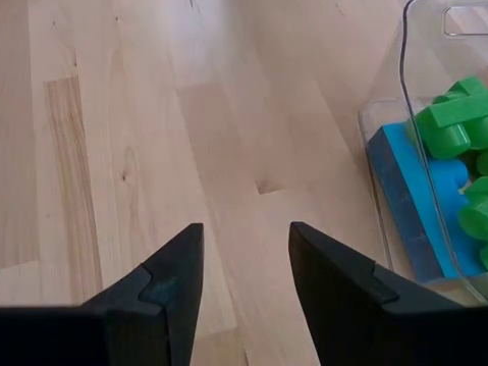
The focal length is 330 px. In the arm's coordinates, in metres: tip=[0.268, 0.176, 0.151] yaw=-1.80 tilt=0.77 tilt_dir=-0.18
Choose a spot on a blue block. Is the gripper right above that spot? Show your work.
Blue block: at (391, 150)
Spot straight below the gripper: (246, 289)
Offset right in the image ≈ 0.122 m
Offset up in the image ≈ 0.106 m
Image right, in the arm's axes = (cos(yaw), sin(yaw)) = (cos(-1.80), sin(-1.80)) = (-0.227, -0.974)
Image up, in the arm's axes = (-sin(yaw), cos(yaw)) = (0.974, -0.227)
Move = offset right · image right + offset up · image up = 0.122 · (-0.227, -0.974) + 0.106 · (0.974, -0.227) = (0.076, -0.143) m
New position = tip + move = (0.268, 0.176) + (0.076, -0.143) = (0.344, 0.033) m
Length of the move = √(0.076² + (-0.143)²) = 0.162 m
Lined up (within 0.02 m)? 0.162 ≥ 0.02, so no
